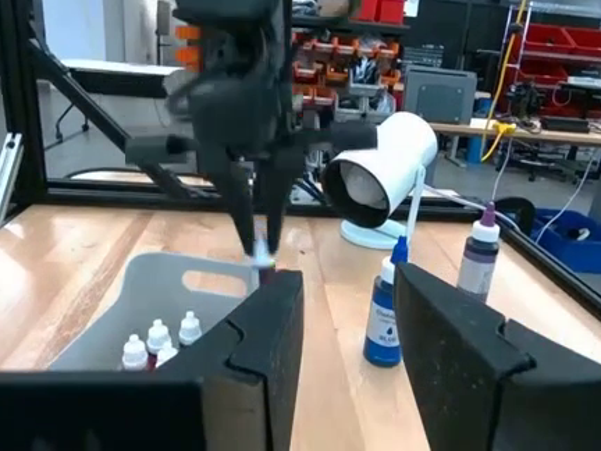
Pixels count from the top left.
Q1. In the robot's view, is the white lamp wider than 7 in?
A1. no

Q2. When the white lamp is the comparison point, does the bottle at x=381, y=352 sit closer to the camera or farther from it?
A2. closer

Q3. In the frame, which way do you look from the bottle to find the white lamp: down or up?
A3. up

